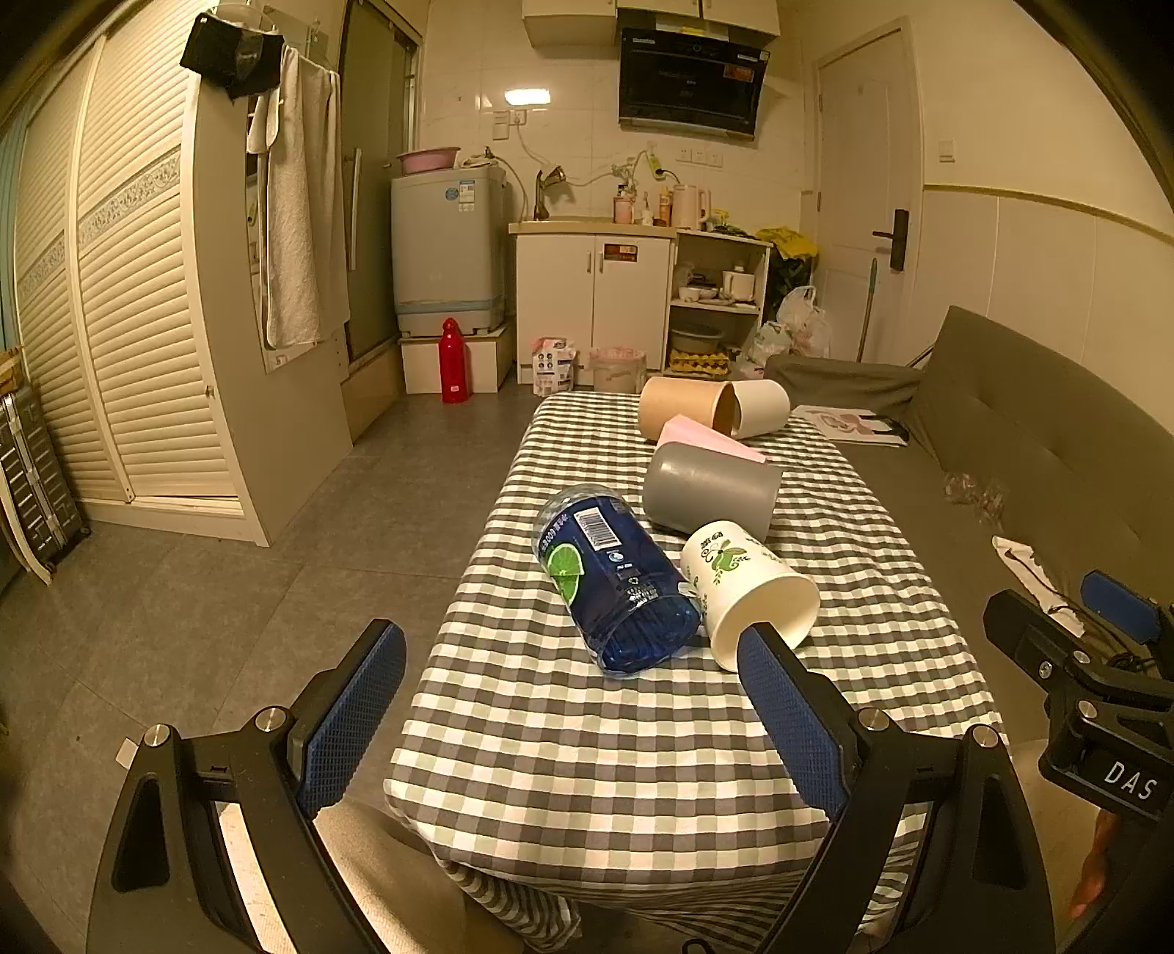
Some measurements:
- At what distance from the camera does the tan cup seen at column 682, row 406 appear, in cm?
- about 44.3 centimetres
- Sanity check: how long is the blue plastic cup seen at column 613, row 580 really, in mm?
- about 121 millimetres
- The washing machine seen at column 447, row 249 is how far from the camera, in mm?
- about 1712 millimetres
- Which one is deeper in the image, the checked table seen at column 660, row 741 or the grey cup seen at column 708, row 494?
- the grey cup
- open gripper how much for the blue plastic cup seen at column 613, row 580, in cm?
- about 6.1 centimetres
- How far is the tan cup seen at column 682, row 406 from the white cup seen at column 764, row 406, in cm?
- about 13.0 centimetres
